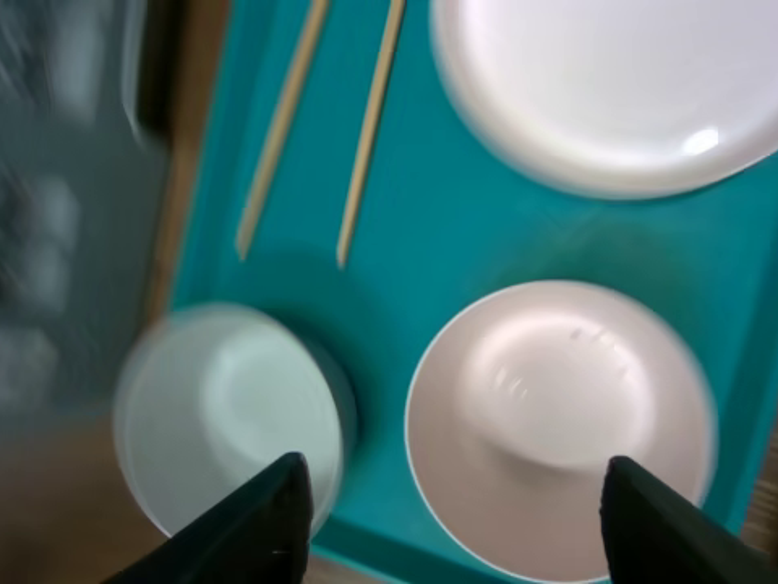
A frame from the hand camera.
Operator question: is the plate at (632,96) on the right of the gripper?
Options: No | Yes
Yes

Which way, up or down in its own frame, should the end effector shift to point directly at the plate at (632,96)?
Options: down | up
up

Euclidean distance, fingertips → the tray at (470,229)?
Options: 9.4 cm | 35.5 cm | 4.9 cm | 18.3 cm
18.3 cm

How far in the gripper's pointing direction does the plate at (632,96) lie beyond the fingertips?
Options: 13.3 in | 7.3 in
7.3 in

